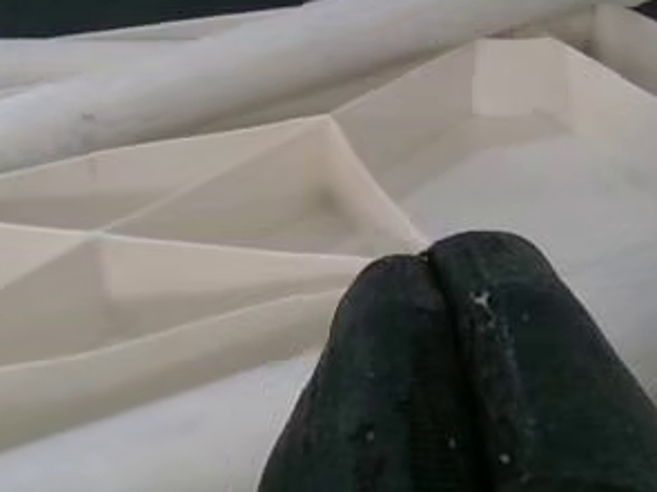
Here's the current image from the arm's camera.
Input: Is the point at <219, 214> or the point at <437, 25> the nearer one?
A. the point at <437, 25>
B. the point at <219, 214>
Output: B.
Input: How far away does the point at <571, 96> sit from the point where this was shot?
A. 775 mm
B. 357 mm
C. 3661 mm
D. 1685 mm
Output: B.
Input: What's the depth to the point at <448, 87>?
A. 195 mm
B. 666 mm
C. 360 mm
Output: C.
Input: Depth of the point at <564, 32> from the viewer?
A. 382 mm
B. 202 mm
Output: A.
